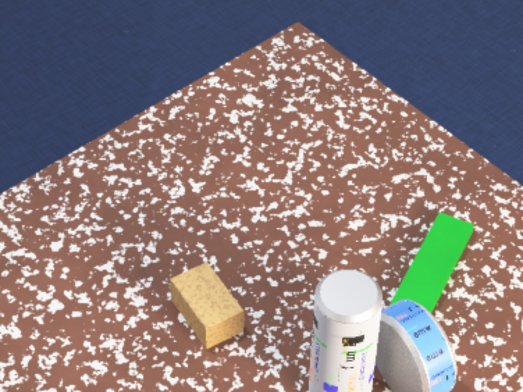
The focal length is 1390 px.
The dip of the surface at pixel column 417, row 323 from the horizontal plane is 2°.
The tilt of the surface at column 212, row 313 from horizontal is 0°.
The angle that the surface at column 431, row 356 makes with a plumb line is 48°.
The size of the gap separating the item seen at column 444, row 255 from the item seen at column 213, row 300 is 125 mm.
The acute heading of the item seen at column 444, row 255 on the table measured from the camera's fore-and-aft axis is 26°.
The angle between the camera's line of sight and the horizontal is 48°.
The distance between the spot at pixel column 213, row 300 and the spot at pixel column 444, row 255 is 221 mm.
